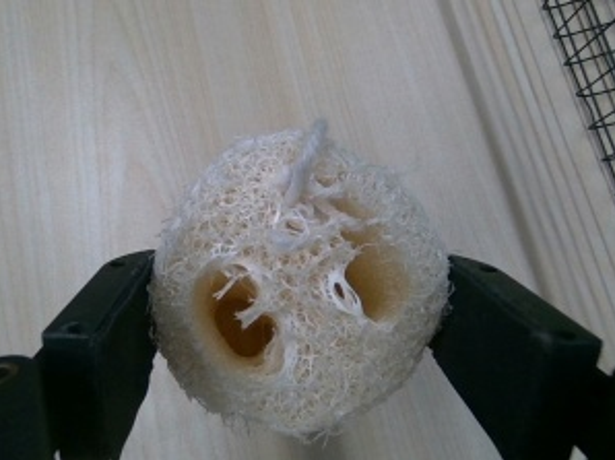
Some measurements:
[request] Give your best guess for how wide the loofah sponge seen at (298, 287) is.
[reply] ~0.051 m.
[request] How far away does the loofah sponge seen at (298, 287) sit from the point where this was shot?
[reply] ~0.077 m.
